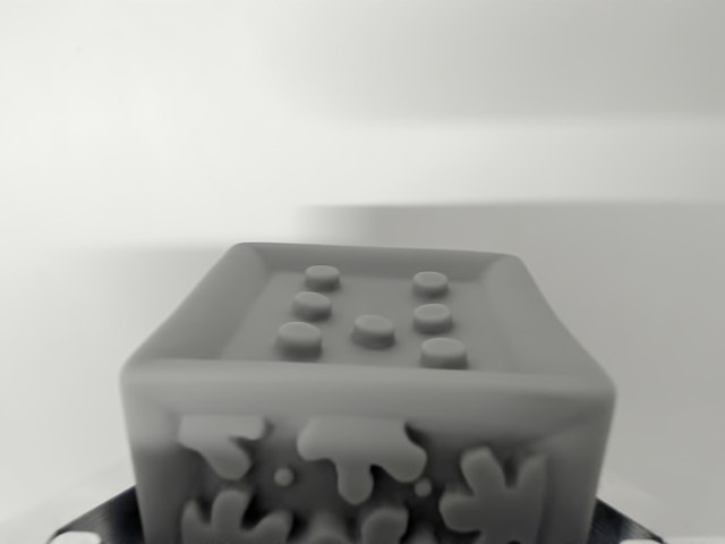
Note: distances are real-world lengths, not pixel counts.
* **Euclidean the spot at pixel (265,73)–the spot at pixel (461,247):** 2.5in.
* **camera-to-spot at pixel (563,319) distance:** 5.9in.
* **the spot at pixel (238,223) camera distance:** 5.7in.
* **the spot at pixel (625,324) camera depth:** 5.9in.
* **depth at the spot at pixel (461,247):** 5.7in.
